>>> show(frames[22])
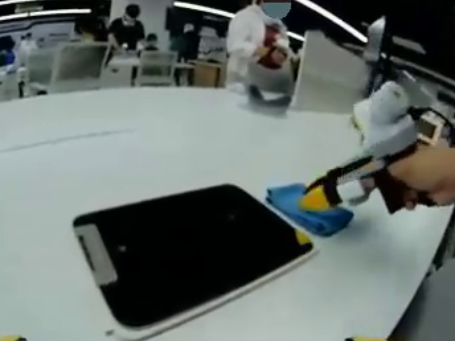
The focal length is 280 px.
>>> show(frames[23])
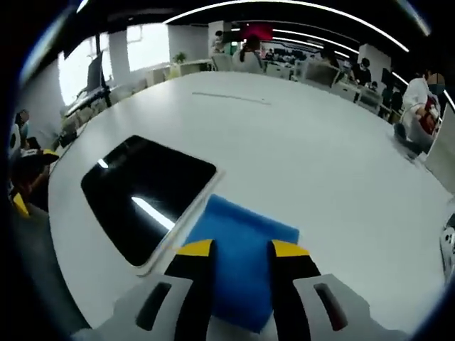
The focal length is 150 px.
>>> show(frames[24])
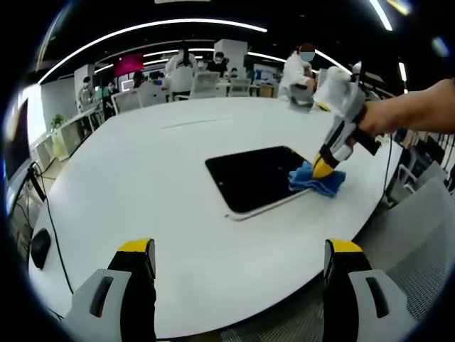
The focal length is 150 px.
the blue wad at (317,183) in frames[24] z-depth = 0.26 m
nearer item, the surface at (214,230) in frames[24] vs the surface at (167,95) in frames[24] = the surface at (214,230) in frames[24]
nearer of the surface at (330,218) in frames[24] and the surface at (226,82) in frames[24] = the surface at (330,218) in frames[24]
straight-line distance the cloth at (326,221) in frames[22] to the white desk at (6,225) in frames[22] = 0.40 m
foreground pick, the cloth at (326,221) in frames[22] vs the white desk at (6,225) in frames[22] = the white desk
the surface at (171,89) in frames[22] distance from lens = 1.18 m
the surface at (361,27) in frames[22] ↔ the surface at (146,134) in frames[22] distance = 5.74 m
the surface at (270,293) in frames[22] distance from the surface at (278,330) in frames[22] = 0.04 m
